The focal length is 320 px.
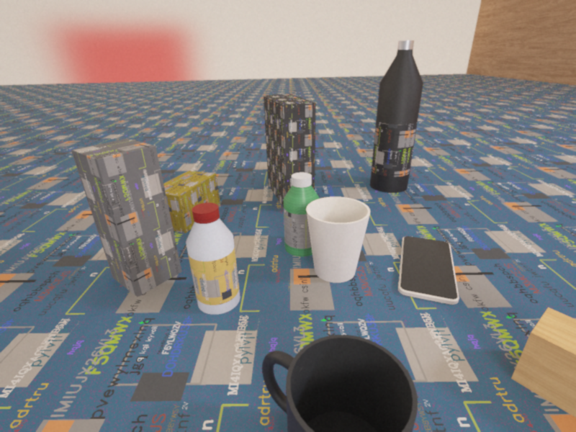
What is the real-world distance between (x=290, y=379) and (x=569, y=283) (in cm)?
45.0

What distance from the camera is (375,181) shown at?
2.481ft

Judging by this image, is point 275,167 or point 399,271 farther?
point 275,167

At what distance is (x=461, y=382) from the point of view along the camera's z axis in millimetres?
315

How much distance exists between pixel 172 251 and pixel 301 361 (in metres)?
0.293

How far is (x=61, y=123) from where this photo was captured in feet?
5.485

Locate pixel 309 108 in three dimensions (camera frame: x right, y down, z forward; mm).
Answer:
(39, -196, 588)

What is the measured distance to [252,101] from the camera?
7.485 feet

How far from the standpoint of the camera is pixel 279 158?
2.161ft

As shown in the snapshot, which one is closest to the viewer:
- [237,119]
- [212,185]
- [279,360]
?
[279,360]

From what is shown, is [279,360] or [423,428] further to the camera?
[423,428]

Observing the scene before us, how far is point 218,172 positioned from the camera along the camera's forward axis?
90.6cm

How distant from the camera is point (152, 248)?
0.437m

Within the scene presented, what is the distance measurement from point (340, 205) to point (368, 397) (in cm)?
26.8

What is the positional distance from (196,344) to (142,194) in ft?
0.637

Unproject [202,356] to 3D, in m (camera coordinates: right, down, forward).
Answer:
(-0.093, 0.152, 0.351)

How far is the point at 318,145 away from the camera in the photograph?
114.5cm

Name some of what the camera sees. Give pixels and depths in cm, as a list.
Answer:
- box (189, 196): 59.1 cm
- bottle (396, 122): 67.5 cm
- phone (428, 271): 46.4 cm
